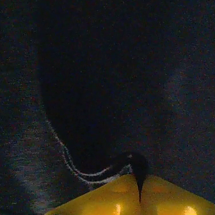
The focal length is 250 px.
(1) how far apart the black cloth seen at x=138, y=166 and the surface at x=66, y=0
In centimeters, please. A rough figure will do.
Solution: 8 cm
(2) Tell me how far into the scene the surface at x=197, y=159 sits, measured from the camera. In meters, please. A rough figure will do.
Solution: 0.14 m
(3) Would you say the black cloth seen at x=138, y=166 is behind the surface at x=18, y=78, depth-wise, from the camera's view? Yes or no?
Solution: yes
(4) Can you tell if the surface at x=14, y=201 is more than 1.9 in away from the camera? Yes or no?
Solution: yes
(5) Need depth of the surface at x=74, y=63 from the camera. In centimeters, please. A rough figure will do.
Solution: 9 cm
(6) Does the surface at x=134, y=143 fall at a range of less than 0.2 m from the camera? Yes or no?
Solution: yes
